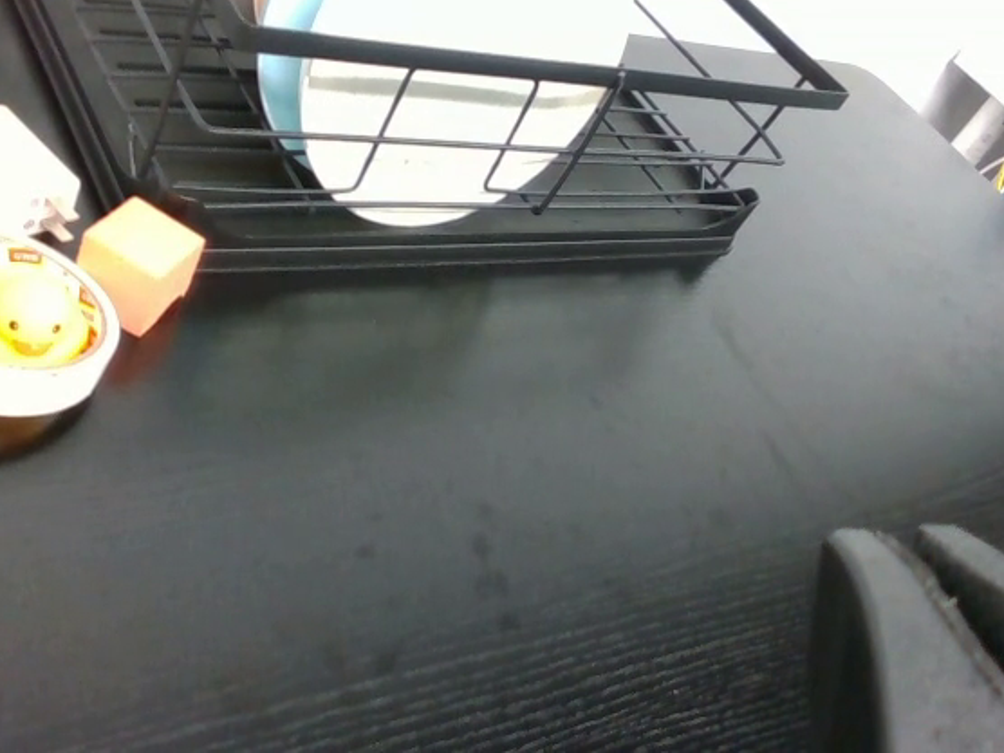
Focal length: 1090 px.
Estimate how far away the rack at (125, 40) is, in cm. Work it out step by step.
Real size: about 46.5 cm
Opposite edges: (51, 80), (835, 80)
Size in pixels = 835 - 51 = 784 px
Depth = focal length * real size / size in pixels = 1090 * 46.5 / 784 = 64.6 cm
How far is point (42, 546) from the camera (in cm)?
39.0
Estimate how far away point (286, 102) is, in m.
0.534
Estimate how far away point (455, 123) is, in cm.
60.1
